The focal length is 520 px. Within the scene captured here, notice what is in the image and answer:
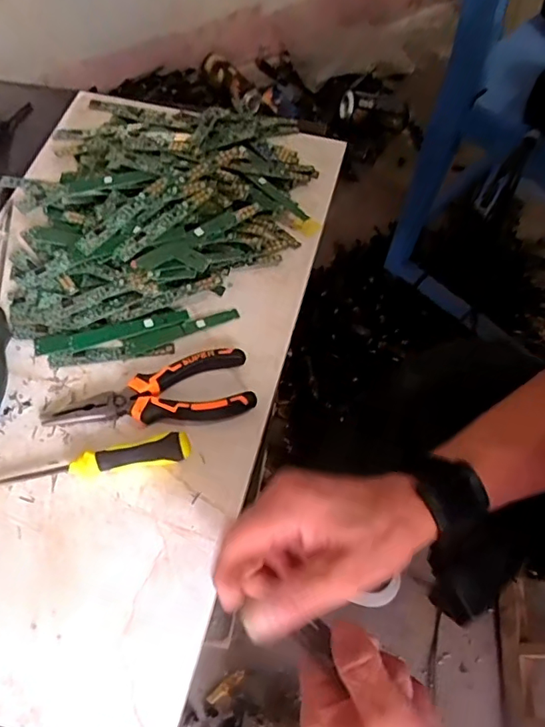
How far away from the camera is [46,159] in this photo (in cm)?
57.2

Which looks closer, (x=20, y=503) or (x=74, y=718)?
(x=74, y=718)

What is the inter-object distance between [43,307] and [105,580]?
0.240m

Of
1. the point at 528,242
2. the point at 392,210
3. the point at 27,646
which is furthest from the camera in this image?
the point at 392,210

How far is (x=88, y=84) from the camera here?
1.242 meters

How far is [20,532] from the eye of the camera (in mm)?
352

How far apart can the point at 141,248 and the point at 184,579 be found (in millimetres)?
279

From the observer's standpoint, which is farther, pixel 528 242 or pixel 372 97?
pixel 372 97

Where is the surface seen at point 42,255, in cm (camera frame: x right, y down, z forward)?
(-19.8, -8.3, 49.1)

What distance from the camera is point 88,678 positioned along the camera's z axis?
0.293 meters

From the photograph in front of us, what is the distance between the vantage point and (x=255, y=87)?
3.954 ft

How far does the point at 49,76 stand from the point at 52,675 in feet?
3.948

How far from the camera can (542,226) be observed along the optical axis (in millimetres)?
1009

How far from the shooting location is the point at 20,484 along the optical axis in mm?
372

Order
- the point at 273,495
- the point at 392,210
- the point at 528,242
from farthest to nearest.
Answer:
the point at 392,210 → the point at 528,242 → the point at 273,495

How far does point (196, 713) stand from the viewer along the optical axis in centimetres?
62.1

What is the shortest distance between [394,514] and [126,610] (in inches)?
7.47

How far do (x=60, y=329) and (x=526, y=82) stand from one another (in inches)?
22.78

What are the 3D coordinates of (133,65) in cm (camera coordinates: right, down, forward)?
(-28.2, -57.6, 124.6)

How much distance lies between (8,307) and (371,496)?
357 millimetres

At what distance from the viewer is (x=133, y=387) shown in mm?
412

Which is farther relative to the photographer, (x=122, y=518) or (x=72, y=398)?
(x=72, y=398)

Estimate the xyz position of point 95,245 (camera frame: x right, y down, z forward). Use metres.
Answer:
(-0.147, -0.088, 0.475)
